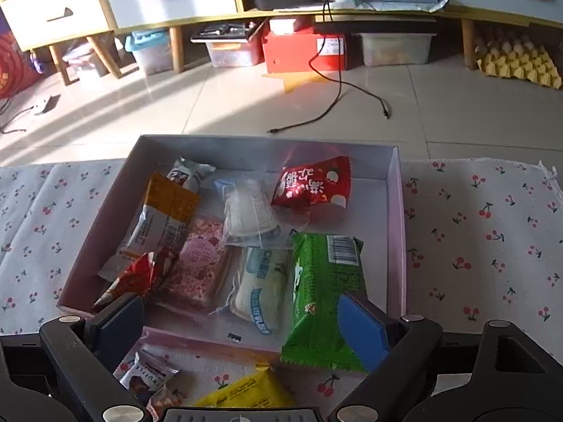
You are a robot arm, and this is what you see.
the red packet at (321,182)_width (cm): 3.6
the pink box depth from viewpoint (cm): 34.2
measured distance the pink box at (372,216) to the red packet at (321,182) (cm): 5.7
the red packet at (321,182) max extent (cm): 6.5
